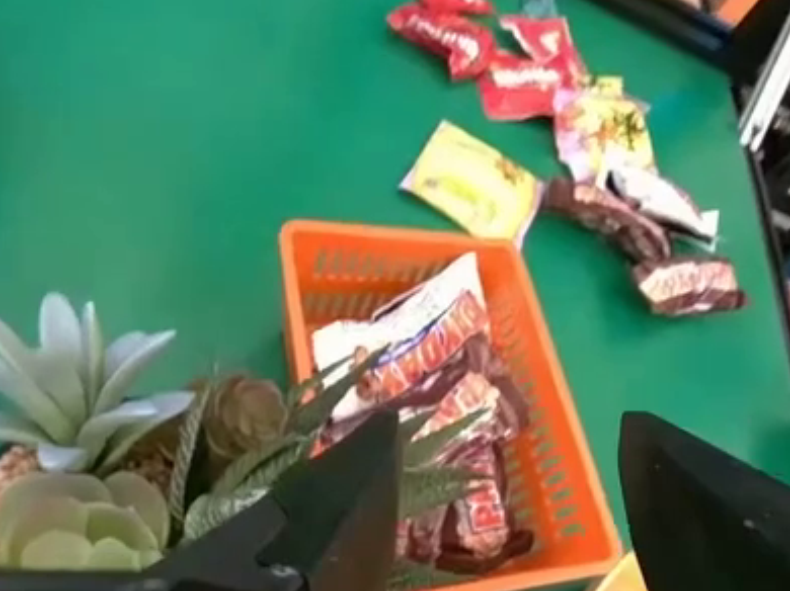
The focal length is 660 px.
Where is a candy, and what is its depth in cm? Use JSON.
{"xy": [448, 35], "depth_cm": 45.9}
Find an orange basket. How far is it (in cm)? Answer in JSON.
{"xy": [349, 264], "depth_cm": 28.5}
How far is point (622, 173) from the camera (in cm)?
44.0
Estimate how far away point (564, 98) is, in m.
0.450
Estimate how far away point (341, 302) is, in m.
0.298
